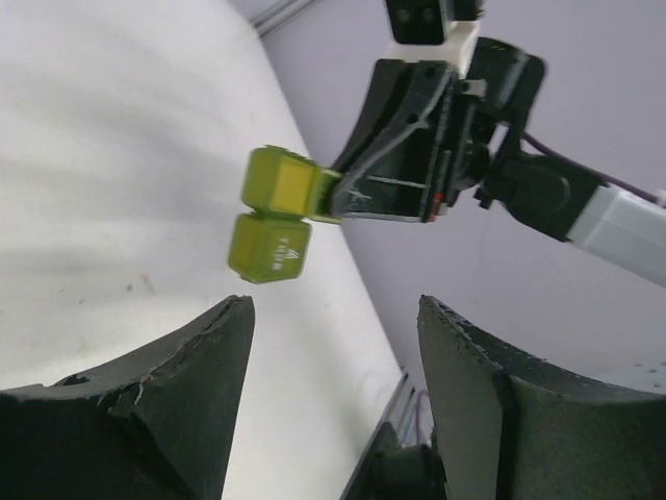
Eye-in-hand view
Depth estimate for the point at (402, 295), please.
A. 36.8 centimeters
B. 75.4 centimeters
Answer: B. 75.4 centimeters
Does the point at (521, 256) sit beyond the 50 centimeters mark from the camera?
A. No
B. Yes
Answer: B. Yes
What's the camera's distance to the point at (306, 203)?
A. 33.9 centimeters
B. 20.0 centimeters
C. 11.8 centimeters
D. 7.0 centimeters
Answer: B. 20.0 centimeters
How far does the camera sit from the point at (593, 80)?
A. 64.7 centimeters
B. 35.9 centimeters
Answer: A. 64.7 centimeters
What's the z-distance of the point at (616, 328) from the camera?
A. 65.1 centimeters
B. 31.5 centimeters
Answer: A. 65.1 centimeters
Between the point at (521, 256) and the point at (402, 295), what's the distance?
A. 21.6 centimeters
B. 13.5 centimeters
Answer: A. 21.6 centimeters
